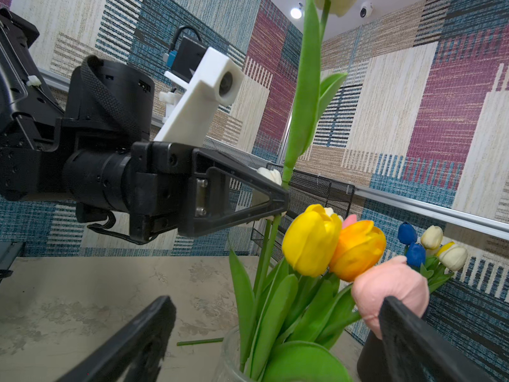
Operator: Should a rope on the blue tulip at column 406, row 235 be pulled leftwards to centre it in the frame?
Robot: Yes
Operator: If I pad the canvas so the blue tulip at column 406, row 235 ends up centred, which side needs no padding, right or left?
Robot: Left
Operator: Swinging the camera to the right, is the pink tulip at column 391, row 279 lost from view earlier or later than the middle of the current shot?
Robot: Later
